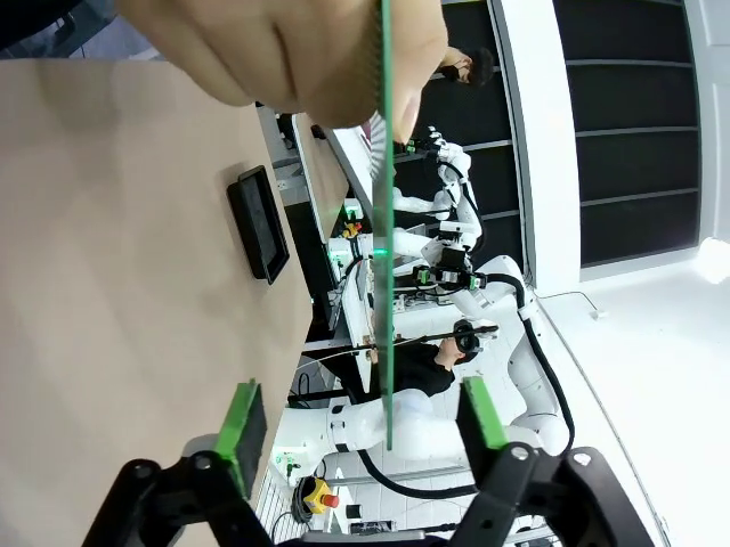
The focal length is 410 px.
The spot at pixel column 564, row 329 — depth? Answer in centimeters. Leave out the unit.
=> 407.5
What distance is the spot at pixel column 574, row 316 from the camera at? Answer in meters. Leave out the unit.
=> 4.256
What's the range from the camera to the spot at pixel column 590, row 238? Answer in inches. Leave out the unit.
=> 185.6
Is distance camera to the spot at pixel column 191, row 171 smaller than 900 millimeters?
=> Yes.
